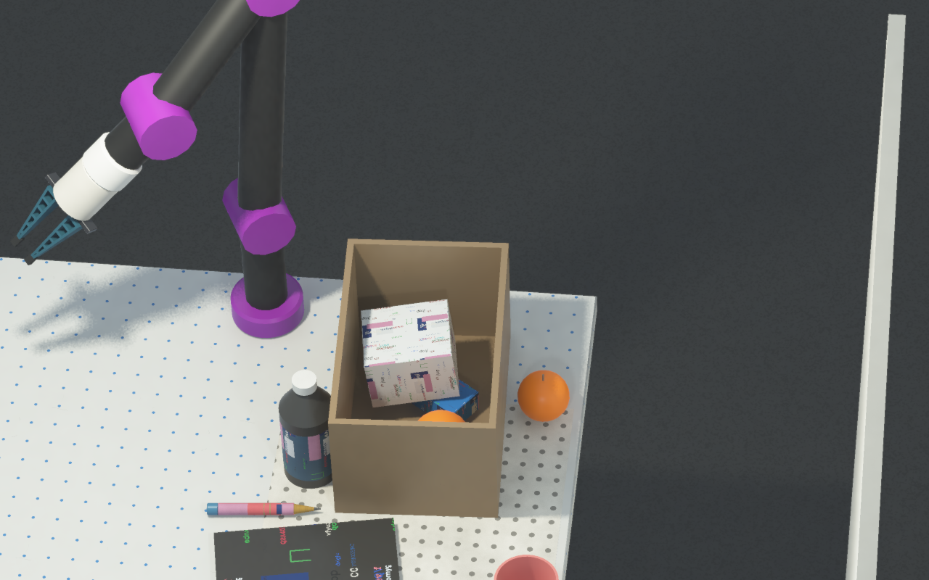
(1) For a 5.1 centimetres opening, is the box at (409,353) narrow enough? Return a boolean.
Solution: False
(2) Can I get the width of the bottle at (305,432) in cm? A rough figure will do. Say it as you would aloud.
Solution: Six centimetres
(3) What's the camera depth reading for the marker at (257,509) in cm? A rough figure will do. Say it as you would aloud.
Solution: Four hundred eighty-six centimetres
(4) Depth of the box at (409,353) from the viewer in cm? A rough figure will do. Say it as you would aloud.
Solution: Four hundred eighty-nine centimetres
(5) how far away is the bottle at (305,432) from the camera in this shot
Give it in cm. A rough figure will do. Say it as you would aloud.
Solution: Four hundred eighty-one centimetres
